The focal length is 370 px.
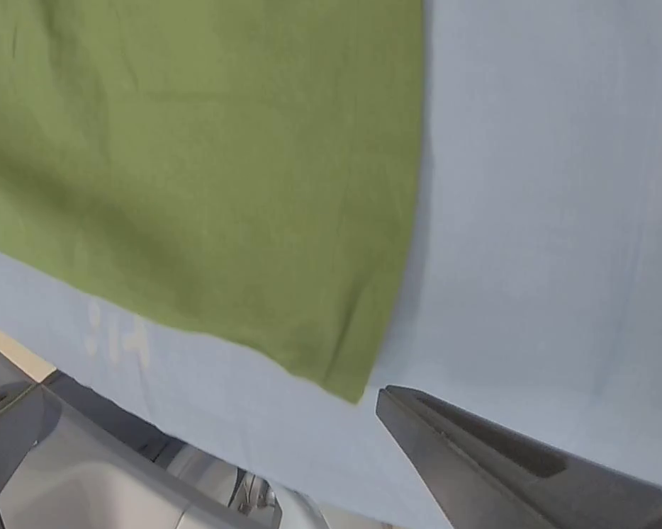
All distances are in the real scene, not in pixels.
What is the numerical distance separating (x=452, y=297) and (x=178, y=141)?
0.12 meters

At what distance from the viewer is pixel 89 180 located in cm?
15.0

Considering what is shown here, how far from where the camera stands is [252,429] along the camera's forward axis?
0.475 feet

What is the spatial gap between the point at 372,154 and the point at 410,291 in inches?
1.72

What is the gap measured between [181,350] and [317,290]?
72 millimetres

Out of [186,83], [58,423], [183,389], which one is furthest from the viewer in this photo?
[58,423]

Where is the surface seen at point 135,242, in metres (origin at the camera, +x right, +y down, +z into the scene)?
(-0.080, -0.008, 0.137)

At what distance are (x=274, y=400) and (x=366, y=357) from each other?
0.04 m

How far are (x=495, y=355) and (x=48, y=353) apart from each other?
0.24 meters

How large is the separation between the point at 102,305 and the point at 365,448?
13.8 cm

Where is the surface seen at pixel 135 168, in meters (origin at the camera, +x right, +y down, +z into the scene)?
(-0.085, -0.042, 0.142)

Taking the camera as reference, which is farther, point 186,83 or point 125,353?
point 125,353

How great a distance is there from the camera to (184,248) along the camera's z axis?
136mm

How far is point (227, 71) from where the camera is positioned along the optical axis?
0.12m

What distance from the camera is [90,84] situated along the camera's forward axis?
142mm

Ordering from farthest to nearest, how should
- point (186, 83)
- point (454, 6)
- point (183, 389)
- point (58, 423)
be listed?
point (58, 423)
point (183, 389)
point (186, 83)
point (454, 6)

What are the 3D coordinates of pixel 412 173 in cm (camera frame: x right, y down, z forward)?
(2.5, -2.6, 11.0)

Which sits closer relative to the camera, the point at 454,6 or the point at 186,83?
the point at 454,6

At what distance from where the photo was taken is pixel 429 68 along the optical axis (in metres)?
0.11

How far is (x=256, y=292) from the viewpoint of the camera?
0.422 ft

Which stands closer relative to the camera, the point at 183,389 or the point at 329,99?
the point at 329,99

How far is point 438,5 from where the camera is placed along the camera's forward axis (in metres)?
0.10

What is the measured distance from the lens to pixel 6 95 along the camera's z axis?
16.1 centimetres
